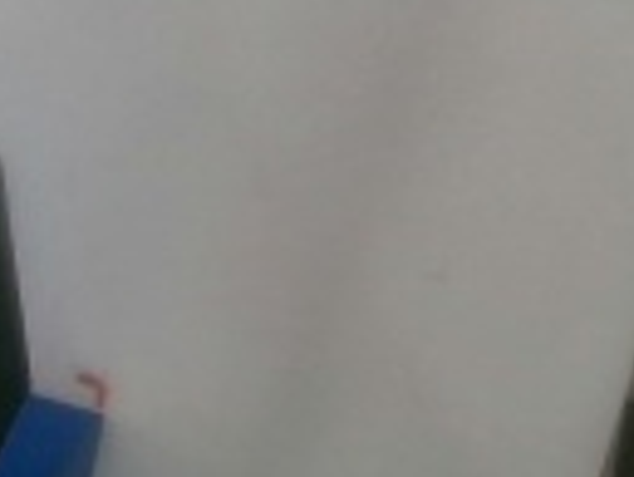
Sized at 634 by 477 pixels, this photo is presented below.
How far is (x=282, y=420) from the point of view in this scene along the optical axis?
0.31 metres

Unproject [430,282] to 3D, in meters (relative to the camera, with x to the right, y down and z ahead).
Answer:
(0.032, 0.012, 0.300)

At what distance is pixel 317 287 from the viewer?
302 mm

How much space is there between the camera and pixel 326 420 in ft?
1.01

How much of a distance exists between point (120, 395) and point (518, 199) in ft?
0.41

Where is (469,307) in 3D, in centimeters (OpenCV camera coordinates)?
(4.3, 1.9, 30.0)

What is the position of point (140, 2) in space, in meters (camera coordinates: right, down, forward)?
(-0.049, -0.065, 0.295)

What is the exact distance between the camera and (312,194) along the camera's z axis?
299mm

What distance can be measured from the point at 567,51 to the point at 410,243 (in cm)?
6.9

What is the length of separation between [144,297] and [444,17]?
0.12 meters

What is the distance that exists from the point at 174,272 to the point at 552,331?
0.11 metres

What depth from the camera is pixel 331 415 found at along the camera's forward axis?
0.31 m

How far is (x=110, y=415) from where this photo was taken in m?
0.31

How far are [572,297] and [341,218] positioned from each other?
0.07 metres

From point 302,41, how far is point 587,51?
0.258ft

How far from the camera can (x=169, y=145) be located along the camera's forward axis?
0.983 feet

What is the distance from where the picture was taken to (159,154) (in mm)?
300

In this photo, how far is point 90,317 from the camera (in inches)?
12.11
